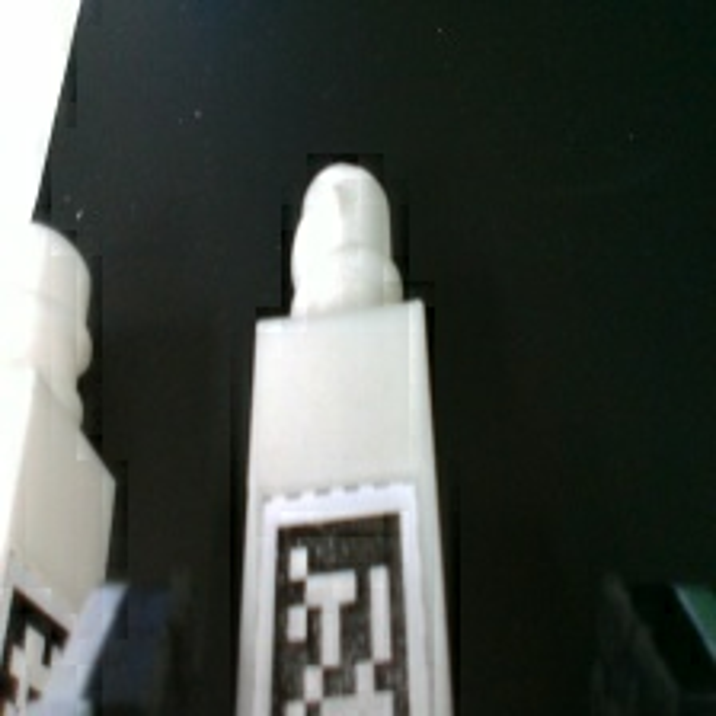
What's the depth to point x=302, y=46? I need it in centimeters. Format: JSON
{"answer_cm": 15.9}

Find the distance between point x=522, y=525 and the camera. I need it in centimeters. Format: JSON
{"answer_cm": 10.7}

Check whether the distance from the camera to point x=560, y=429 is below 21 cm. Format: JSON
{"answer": true}

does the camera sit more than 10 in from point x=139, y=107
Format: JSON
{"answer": false}

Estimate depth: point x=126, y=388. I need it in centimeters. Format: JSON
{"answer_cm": 12.6}

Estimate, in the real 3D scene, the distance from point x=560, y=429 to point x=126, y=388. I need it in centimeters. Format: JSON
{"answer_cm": 10.4}

